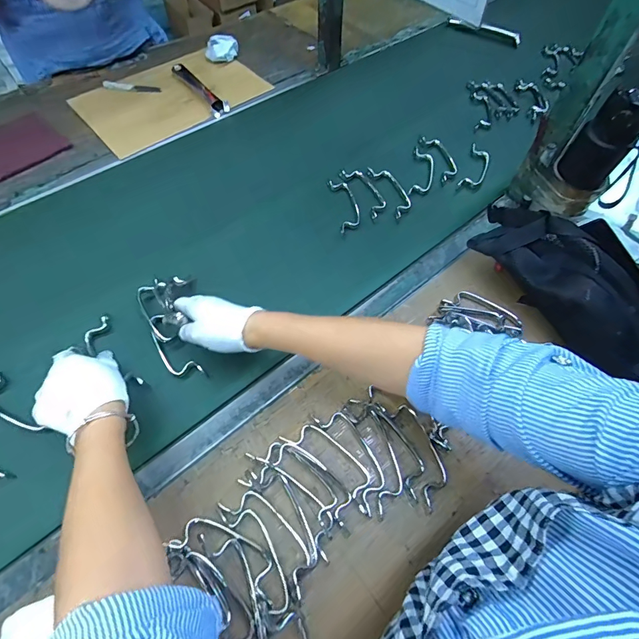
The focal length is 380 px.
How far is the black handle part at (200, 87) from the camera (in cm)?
83.6
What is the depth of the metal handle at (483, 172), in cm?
74.0
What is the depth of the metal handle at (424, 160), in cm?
71.8
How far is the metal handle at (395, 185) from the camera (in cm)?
68.9
